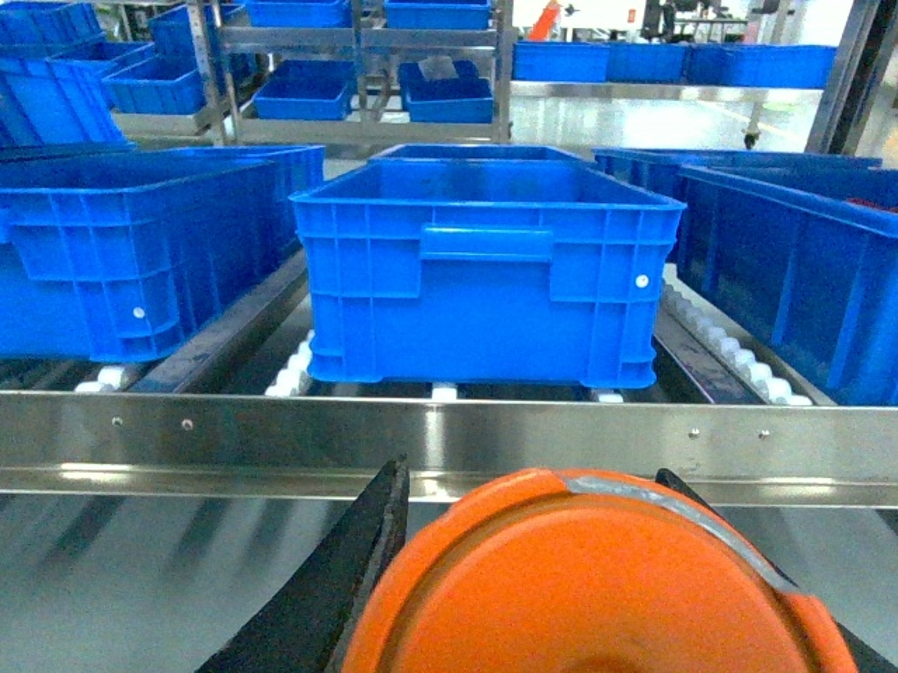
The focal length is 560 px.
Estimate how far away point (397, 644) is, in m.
0.072
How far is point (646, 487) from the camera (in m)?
0.077
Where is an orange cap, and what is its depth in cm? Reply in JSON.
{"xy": [571, 571], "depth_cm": 6.4}
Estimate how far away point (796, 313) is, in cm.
56.4
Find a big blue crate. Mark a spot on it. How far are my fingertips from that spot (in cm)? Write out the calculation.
Where the fingertips would meet: at (508, 473), depth ≈ 10.1 cm
Big blue crate: at (466, 272), depth ≈ 45.9 cm
Ahead = object depth − fingertip depth = 45.9 − 10.1 = 35.8 cm
Right of the fingertips ≈ -0.3 cm
Down from the fingertips ≈ -8.4 cm
Total distance = √(ahead² + right² + down²) = √(35.8² + (-0.3)² + (-8.4)²) = 36.8 cm
